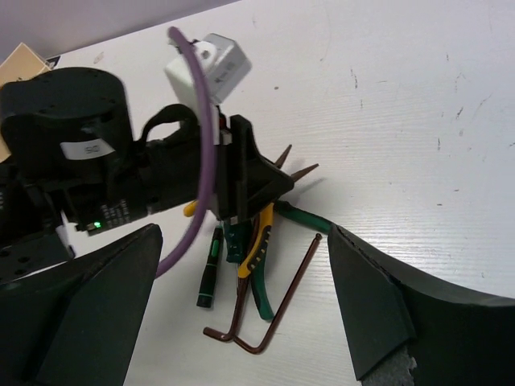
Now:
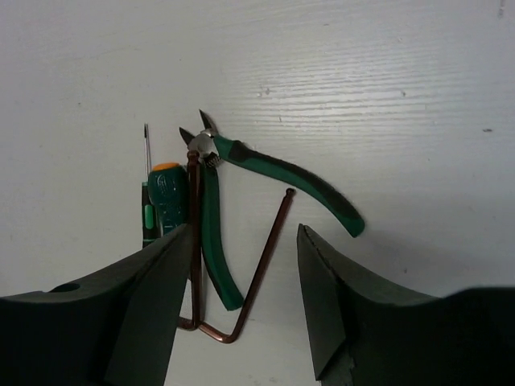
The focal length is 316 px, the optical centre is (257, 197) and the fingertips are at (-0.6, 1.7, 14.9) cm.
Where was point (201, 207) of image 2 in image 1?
[256, 241]
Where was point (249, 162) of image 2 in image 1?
[292, 214]
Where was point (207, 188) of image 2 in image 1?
[260, 227]
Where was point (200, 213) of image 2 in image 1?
[253, 245]
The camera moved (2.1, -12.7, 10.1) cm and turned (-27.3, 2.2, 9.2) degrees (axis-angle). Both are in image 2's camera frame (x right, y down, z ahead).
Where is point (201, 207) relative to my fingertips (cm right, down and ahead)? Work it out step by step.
Match in image 1: (256, 241)
Lens distortion: small
Corrected for the turn = (256, 241) rotated by (27.3, -2.2, -9.2) degrees = (238, 87)
Shift in y = 87 - 207 = -120 px
Pixels from centre = 87 - 197 = -110 px
Depth = (focal length × move down - pixels from centre × move ahead) / shift = (316 × (-12.7) - (-110) × 10.1) / (-120) = (-4013.2 - (-1111)) / (-120) = -2902.2 / (-120) = 24.2 cm
Right of the camera = (x - centre x) × depth / focal length = (201 - 257) × 24.2 / 316 = -4.3 cm
Down from the camera = (y - centre y) × depth / focal length = (207 - 197) × 24.2 / 316 = 0.8 cm
Offset = (right, down, depth) - fingertips = (-4.3, 0.8, 24.2) - (-0.6, 1.7, 14.9) = (-3.7, -0.9, 9.3) cm
Would closing now pinch that exact spot? no
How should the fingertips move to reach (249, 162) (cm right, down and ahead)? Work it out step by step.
Match in image 1: (292, 214)
Lens distortion: small
Corrected for the turn = (292, 214) rotated by (27.3, -2.2, -9.2) degrees = (272, 50)
Shift in y = 50 - 162 = -112 px
Pixels from centre = 50 - 197 = -147 px
Depth = (focal length × move down - pixels from centre × move ahead) / shift = (316 × (-12.7) - (-147) × 10.1) / (-112) = (-4013.2 - (-1484.7)) / (-112) = -2528.5 / (-112) = 22.6 cm
Right of the camera = (x - centre x) × depth / focal length = (249 - 257) × 22.6 / 316 = -0.6 cm
Down from the camera = (y - centre y) × depth / focal length = (162 - 197) × 22.6 / 316 = -2.5 cm
Offset = (right, down, depth) - fingertips = (-0.6, -2.5, 22.6) - (-0.6, 1.7, 14.9) = (0.0, -4.2, 7.7) cm
Would closing now pinch that exact spot? no
